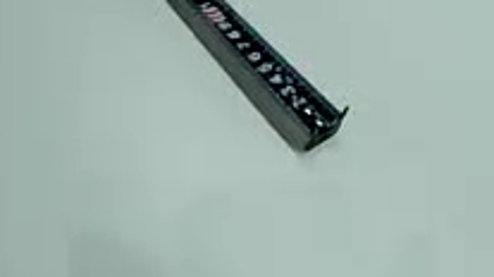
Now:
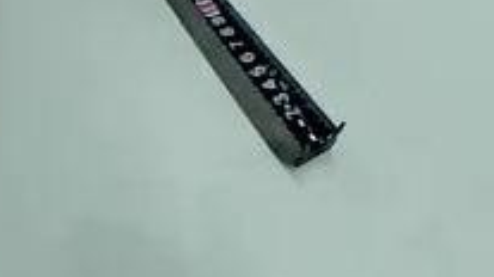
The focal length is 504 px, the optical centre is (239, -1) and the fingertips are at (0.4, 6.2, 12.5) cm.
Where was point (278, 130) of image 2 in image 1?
[286, 119]
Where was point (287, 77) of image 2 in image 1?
[292, 72]
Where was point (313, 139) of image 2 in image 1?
[319, 126]
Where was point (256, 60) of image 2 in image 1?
[262, 59]
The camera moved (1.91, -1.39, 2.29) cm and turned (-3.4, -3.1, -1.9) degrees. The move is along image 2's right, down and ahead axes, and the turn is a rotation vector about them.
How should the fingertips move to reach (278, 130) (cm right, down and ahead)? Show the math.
Same point in image 1: (286, 119)
Lens distortion: small
Without the rotation = (286, 119) rotated by (3.4, 3.1, 1.9) degrees = (309, 90)
Shift in y = 90 - 130 = -40 px
Pixels from centre = 90 - (-1) = 91 px
Depth = (focal length * move down - pixels from centre * move ahead) / shift = (504 * (-1.39) - 91 * 2.29) / (-40) = (-700.56 - 208.39) / (-40) = -908.95 / (-40) = 22.7 cm
Right of the camera = (x - centre x) * depth / focal length = (278 - 239) * 22.7 / 504 = 1.8 cm
Down from the camera = (y - centre y) * depth / focal length = (130 - (-1)) * 22.7 / 504 = 5.9 cm
From the fingertips = (right, down, depth) - fingertips = (1.8, 5.9, 22.7) - (0.4, 6.2, 12.5) = (1.4, -0.3, 10.2) cm
Is that point where the fingertips would close? no
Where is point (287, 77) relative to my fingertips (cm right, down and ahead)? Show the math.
Same point in image 1: (292, 72)
Lens distortion: small
Without the rotation = (292, 72) rotated by (3.4, 3.1, 1.9) degrees = (317, 44)
Shift in y = 44 - 77 = -33 px
Pixels from centre = 44 - (-1) = 45 px
Depth = (focal length * move down - pixels from centre * move ahead) / shift = (504 * (-1.39) - 45 * 2.29) / (-33) = (-700.56 - 103.05) / (-33) = -803.61 / (-33) = 24.4 cm
Right of the camera = (x - centre x) * depth / focal length = (287 - 239) * 24.4 / 504 = 2.3 cm
Down from the camera = (y - centre y) * depth / focal length = (77 - (-1)) * 24.4 / 504 = 3.8 cm
From the fingertips = (right, down, depth) - fingertips = (2.3, 3.8, 24.4) - (0.4, 6.2, 12.5) = (1.9, -2.4, 11.9) cm
Is that point where the fingertips would close? no
